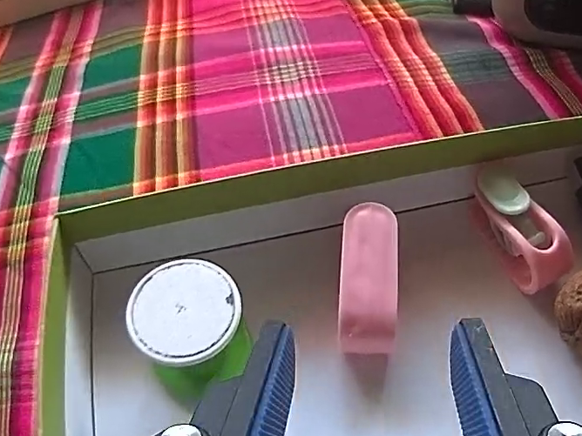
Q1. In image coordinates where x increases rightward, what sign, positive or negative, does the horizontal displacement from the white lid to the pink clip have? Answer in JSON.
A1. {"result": "positive"}

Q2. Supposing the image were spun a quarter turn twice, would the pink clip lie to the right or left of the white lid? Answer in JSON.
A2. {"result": "left"}

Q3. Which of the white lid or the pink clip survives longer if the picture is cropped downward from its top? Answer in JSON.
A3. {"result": "the white lid"}

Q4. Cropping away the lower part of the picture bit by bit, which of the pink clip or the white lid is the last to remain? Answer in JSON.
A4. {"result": "the pink clip"}

